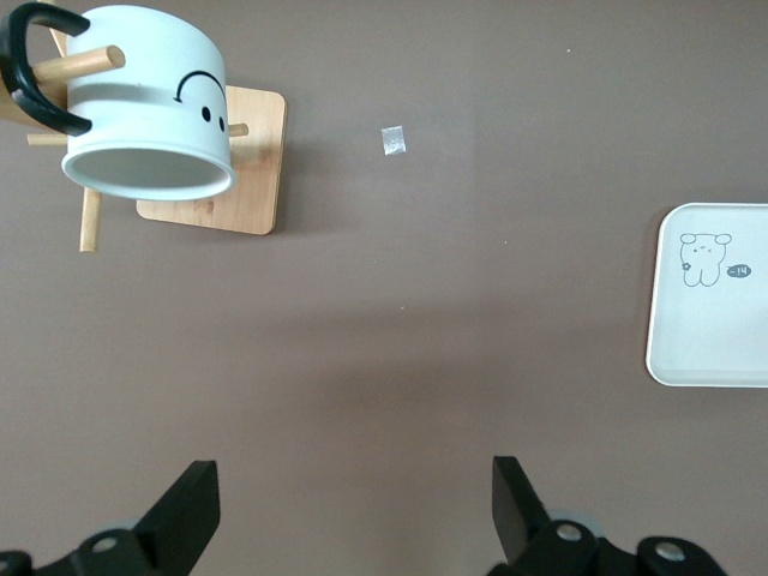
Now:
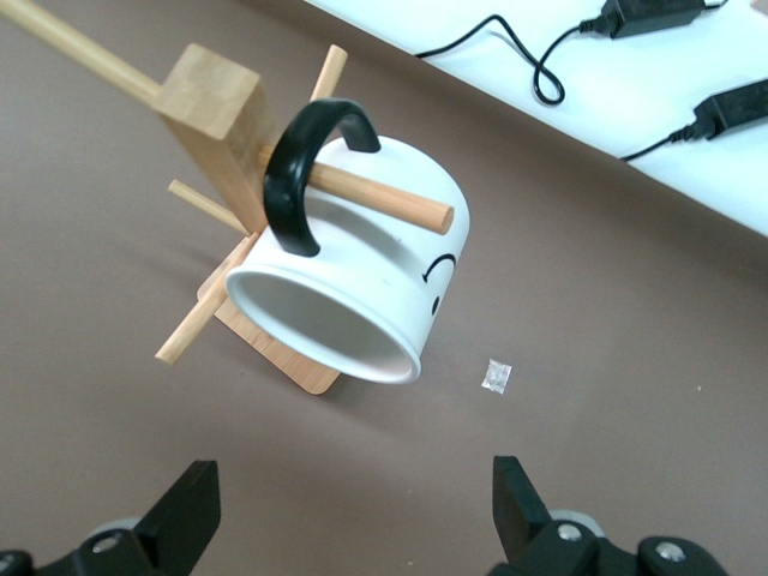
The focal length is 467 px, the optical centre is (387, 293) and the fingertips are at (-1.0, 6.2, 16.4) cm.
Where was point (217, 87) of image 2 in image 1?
out of view
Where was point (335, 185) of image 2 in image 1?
[50, 74]
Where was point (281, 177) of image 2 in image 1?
[18, 89]
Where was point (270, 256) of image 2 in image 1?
[72, 145]
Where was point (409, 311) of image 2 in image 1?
[179, 128]
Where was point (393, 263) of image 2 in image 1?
[142, 102]
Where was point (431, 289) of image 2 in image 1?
[191, 104]
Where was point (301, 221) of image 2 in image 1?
[57, 111]
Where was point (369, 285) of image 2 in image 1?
[136, 126]
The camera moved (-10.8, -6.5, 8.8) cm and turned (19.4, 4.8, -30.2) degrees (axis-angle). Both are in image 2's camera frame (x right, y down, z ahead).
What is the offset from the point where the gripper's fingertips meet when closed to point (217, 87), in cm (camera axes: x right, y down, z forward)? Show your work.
In image 1: out of view, so can't triangulate
Depth ≈ 14.7 cm
Right of the camera = (x − centre x) × depth ÷ focal length = (217 − 387) × 14.7 ÷ 467 = -5.4 cm
Down from the camera = (y − centre y) × depth ÷ focal length = (87 − 293) × 14.7 ÷ 467 = -6.5 cm
Offset = (right, down, depth) − fingertips = (-5.4, -6.5, 14.7) − (-1.0, 6.2, 16.4) = (-4.4, -12.7, -1.7) cm
Between the fingers? no
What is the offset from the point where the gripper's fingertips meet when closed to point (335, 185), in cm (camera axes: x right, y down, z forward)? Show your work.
In image 1: (50, 74)
Lens distortion: small
Corrected for the turn = (50, 74) rotated by (-19.4, -4.8, 30.2) degrees = (149, 103)
Parallax in x = 149 − 335 = -186 px
Pixels from centre = 149 − 387 = -238 px
Depth = (focal length × move right − pixels from centre × move ahead) ÷ parallax = (467 × (-10.8) − (-238) × 8.8) ÷ (-186) = (-5043.6 − (-2094.4)) ÷ (-186) = -2949.2 ÷ (-186) = 15.9 cm
Right of the camera = (x − centre x) × depth ÷ focal length = (335 − 387) × 15.9 ÷ 467 = -1.8 cm
Down from the camera = (y − centre y) × depth ÷ focal length = (185 − 293) × 15.9 ÷ 467 = -3.7 cm
Offset = (right, down, depth) − fingertips = (-1.8, -3.7, 15.9) − (-1.0, 6.2, 16.4) = (-0.8, -9.9, -0.5) cm
Between the fingers? no
